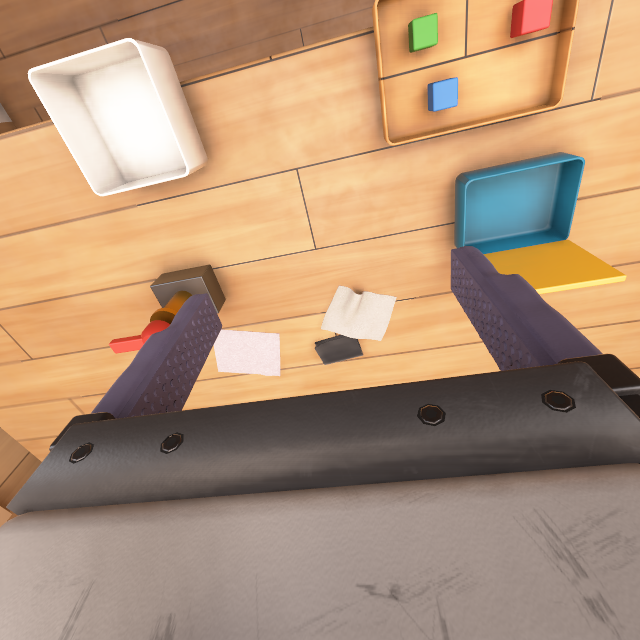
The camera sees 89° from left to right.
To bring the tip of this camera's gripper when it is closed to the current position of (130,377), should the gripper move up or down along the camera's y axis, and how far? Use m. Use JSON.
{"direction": "down", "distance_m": 0.033}

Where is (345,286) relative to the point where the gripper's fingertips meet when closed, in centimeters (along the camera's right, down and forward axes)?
(4.0, -4.3, 40.0)

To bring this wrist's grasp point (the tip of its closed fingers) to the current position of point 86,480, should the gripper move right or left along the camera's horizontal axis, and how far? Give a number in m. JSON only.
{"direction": "left", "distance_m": 0.048}

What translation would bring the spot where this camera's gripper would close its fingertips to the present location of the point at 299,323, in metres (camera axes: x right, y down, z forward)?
(-0.041, 0.020, 0.447)

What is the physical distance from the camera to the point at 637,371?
636 mm

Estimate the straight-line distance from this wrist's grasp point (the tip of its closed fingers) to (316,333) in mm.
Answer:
461

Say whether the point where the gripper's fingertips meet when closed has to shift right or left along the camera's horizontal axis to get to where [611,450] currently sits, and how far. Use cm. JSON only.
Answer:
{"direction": "right", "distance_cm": 3.8}

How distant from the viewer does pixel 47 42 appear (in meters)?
0.970

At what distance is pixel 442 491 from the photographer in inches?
1.82

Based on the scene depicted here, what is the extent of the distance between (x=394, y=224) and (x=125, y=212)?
1.336 feet

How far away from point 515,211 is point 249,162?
384 millimetres

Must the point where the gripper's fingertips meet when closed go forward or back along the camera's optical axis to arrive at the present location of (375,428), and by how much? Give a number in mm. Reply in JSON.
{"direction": "back", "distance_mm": 94}

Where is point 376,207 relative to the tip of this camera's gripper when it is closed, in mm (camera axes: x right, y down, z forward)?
(79, -151, 324)

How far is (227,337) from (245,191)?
27.6 centimetres

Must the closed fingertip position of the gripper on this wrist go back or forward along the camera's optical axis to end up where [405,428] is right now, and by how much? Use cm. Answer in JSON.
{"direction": "back", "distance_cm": 9.5}

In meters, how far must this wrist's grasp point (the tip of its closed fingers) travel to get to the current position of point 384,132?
0.345

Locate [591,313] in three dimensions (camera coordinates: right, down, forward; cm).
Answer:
(47.1, -1.1, 56.5)

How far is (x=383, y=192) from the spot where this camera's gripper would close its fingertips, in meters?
0.365

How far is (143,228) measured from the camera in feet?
1.663

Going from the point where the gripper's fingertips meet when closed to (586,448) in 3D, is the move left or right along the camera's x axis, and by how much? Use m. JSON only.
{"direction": "right", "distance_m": 0.036}
